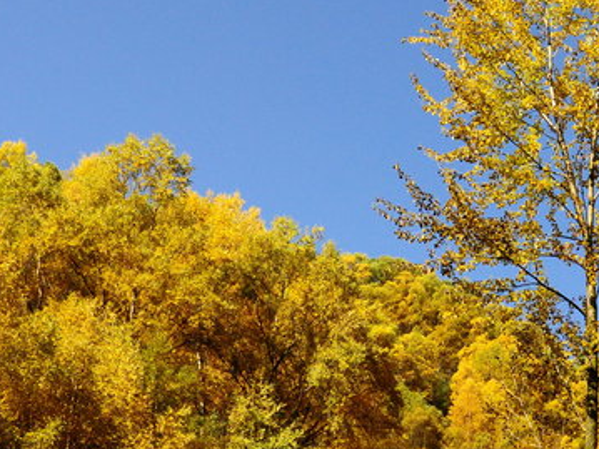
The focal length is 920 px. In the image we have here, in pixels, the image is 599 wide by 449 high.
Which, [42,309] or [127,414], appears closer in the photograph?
[127,414]

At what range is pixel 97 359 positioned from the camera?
912 inches

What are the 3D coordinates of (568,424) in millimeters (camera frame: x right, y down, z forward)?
(5481, 4094, 18200)

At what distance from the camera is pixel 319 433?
3026cm

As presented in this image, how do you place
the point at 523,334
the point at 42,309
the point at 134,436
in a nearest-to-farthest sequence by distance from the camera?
the point at 523,334, the point at 134,436, the point at 42,309

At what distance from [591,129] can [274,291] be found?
17.9 meters

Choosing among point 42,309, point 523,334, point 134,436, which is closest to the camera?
point 523,334

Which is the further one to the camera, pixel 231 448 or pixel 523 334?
pixel 231 448

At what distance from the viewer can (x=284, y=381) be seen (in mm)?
30569

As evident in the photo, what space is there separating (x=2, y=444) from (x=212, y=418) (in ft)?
18.6

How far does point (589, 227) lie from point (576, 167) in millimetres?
1091

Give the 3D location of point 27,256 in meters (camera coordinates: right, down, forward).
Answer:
(-8.73, 1.08, 31.25)

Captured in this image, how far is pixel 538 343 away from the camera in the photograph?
1445 cm

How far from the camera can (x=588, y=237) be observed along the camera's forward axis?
14478 millimetres

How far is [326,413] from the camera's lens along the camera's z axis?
96.8 feet

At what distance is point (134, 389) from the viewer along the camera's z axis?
2260 centimetres

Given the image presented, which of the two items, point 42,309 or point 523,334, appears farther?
point 42,309

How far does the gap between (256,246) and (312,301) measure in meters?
2.81

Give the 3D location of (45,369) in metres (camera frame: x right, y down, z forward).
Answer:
(-6.05, 3.53, 22.95)

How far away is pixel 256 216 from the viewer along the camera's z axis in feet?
113

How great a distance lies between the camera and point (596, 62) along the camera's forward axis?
15.2 meters

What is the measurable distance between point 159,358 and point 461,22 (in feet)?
53.0

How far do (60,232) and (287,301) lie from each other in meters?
7.97
